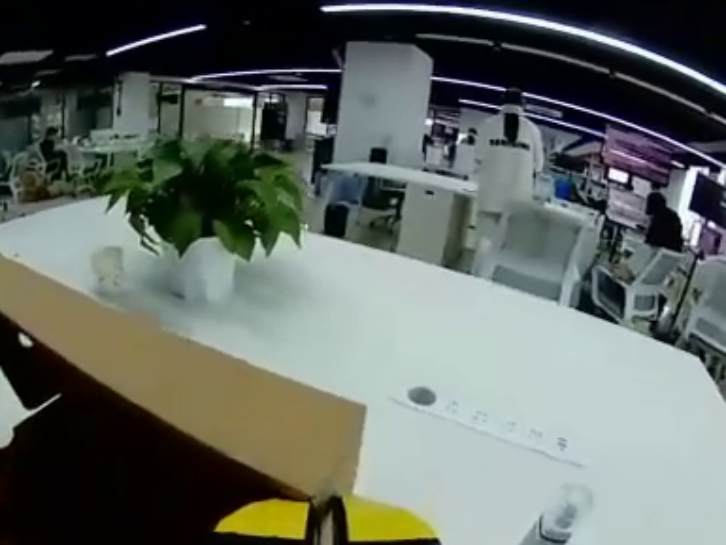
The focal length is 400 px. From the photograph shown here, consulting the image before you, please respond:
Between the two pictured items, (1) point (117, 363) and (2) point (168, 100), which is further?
(2) point (168, 100)

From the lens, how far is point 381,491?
36.5cm

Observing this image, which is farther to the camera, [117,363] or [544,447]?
[544,447]

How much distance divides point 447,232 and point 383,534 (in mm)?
3195

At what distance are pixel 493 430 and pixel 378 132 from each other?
528.8 cm

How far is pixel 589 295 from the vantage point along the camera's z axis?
2.425 m

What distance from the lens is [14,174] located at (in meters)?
3.275

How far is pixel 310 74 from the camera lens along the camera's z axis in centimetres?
565.8

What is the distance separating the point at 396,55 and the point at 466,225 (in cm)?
297.7

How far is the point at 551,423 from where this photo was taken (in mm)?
501

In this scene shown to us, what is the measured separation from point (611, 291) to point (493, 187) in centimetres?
105.7

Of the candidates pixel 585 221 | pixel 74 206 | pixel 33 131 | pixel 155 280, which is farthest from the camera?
pixel 33 131

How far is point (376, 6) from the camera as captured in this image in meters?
3.530

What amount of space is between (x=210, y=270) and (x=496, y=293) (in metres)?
0.684

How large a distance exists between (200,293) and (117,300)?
169 millimetres

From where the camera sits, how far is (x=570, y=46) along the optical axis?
391.2cm

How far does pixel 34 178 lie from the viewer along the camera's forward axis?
3460mm

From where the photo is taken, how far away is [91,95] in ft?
15.772

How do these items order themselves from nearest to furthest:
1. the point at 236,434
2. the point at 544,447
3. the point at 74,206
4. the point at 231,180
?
1. the point at 236,434
2. the point at 544,447
3. the point at 231,180
4. the point at 74,206

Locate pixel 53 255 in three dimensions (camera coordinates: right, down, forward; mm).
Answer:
(-811, -67, 822)

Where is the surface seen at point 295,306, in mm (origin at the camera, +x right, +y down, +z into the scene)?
(-127, 64, 738)

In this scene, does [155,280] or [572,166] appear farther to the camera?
[572,166]

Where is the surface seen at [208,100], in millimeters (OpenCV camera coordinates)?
(-2391, -2816, 5624)
